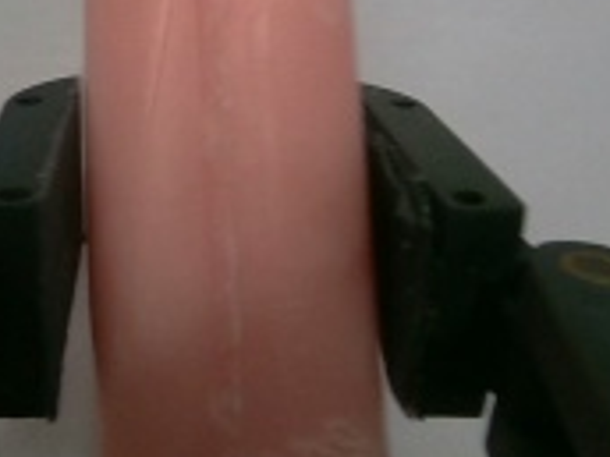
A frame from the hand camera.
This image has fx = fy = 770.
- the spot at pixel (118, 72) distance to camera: 8 centimeters
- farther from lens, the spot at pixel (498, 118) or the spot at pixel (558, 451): the spot at pixel (498, 118)
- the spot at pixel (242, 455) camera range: 8 centimeters
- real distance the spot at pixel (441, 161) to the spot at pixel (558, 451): 3 centimeters
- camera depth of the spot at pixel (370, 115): 10 centimeters
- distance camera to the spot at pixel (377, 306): 9 centimeters
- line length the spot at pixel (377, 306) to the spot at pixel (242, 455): 2 centimeters
